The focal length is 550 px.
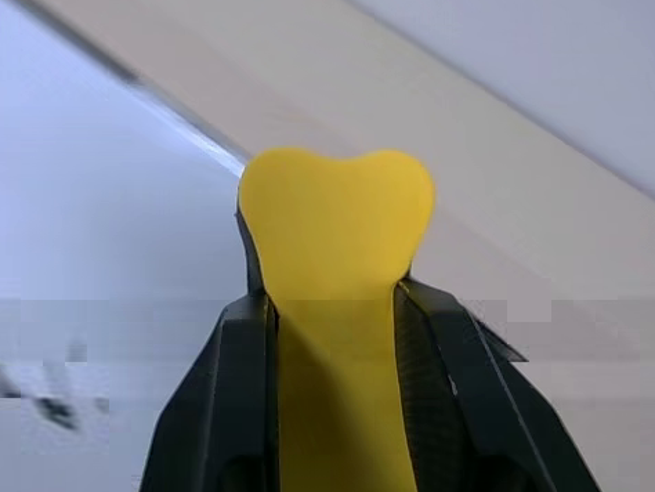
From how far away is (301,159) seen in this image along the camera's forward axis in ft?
0.321

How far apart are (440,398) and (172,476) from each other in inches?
1.37

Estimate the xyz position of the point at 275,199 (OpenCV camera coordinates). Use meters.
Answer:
(-0.009, -0.008, 0.096)

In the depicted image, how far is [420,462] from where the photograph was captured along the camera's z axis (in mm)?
81

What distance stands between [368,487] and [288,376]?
2.3 cm

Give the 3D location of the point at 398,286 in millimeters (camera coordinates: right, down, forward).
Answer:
(12, 7, 96)

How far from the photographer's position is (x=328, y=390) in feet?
0.302

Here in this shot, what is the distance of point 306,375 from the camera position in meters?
0.092

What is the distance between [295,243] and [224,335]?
0.025 m

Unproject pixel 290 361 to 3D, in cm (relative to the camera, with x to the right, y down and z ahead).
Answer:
(-0.6, 2.0, 9.2)

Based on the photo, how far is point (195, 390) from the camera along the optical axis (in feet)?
0.221

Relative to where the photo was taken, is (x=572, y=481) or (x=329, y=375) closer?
(x=572, y=481)

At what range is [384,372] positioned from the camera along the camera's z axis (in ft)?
0.311

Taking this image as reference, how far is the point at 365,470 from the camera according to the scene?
9.2cm

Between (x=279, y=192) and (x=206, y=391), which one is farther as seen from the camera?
(x=279, y=192)

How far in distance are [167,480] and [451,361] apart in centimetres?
3.7

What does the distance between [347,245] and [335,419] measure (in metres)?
0.030

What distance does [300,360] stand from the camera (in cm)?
9.2

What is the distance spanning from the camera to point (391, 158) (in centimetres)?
10.0
